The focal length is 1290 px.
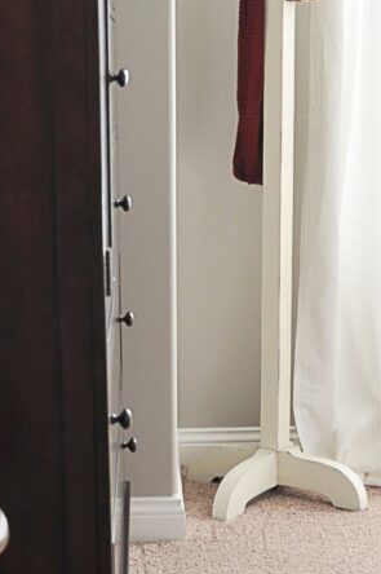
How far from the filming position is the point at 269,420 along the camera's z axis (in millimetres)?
3509

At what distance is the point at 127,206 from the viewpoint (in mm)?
2398

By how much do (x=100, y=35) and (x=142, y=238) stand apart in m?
1.38

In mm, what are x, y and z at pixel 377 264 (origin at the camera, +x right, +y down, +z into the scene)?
(536, -65, 3688)

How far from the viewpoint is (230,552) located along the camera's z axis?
3.13 m

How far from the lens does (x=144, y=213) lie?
3057 mm

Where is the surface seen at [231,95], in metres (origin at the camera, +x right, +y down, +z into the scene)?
(0.12, -0.55, 3.71)

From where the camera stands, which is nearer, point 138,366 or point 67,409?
point 67,409

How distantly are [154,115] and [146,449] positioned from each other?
801 millimetres

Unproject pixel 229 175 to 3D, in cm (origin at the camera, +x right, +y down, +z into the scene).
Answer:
(11, -33, 375)

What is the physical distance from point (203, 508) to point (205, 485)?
0.20 meters

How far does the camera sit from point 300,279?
368 centimetres

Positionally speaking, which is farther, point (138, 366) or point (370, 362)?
point (370, 362)

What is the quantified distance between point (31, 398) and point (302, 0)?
1861 mm

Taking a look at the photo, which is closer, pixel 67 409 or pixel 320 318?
pixel 67 409

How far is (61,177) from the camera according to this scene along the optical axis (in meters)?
1.70

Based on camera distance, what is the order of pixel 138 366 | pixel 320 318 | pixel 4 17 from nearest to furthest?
pixel 4 17
pixel 138 366
pixel 320 318

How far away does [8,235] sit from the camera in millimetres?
1717

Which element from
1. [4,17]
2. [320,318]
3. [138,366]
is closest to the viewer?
[4,17]

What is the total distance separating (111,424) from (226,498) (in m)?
1.31

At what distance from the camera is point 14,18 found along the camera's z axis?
1668mm

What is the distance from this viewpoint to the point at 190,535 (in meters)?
3.25

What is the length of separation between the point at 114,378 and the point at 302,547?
1128 mm
